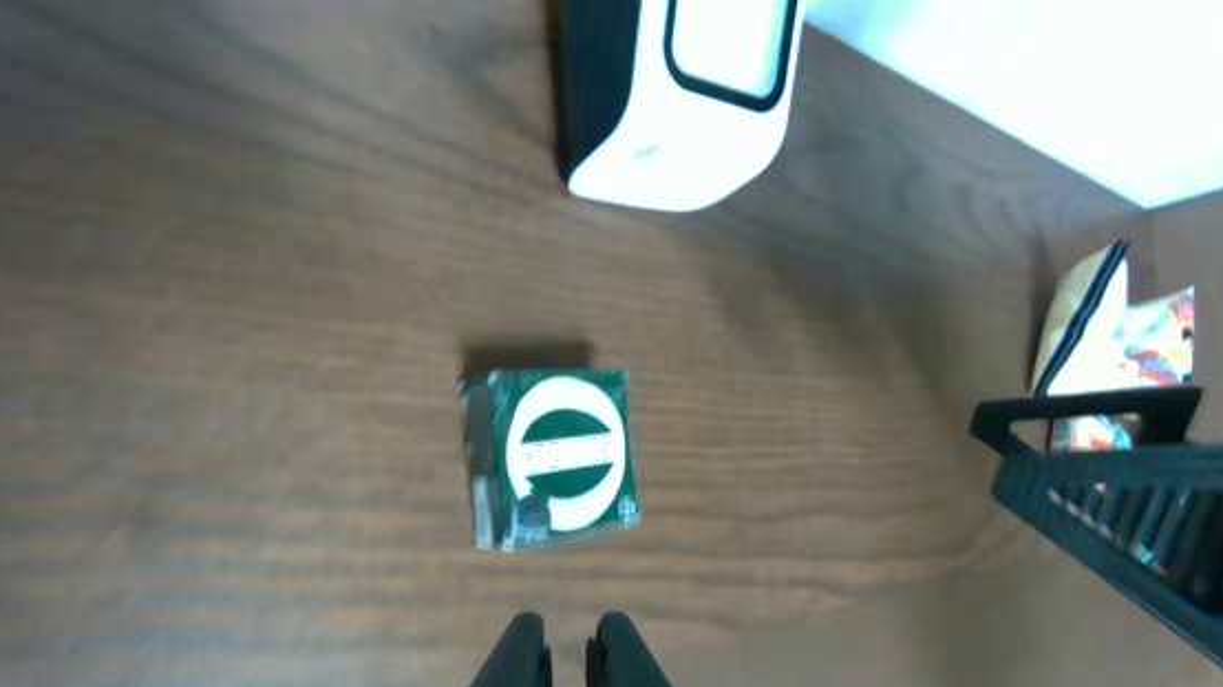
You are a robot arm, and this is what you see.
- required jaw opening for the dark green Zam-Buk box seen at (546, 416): 6.6 centimeters.
